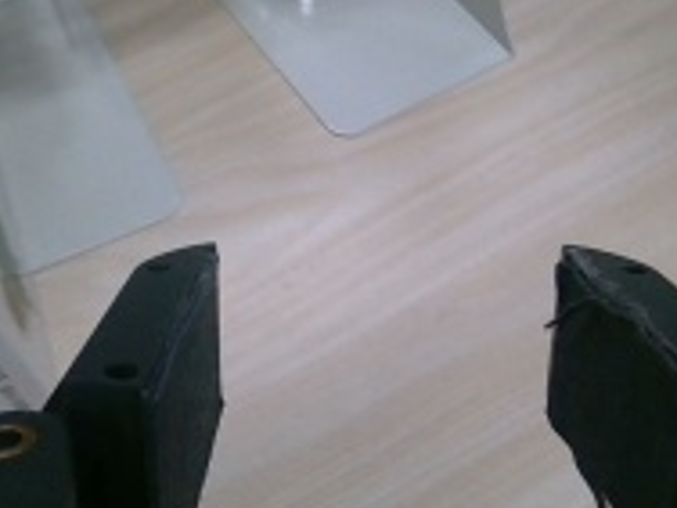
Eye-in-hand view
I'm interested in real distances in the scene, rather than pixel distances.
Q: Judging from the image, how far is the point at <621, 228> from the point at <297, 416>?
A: About 135 mm apart.
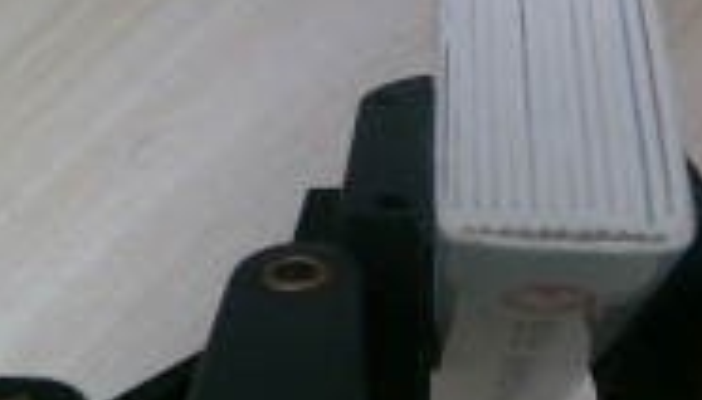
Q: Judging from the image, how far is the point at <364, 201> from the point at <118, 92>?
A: About 142 mm apart.
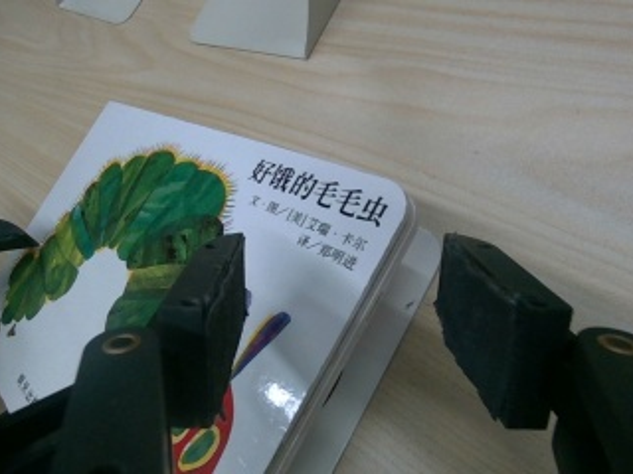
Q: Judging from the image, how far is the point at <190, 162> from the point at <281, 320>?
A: About 80 mm apart.
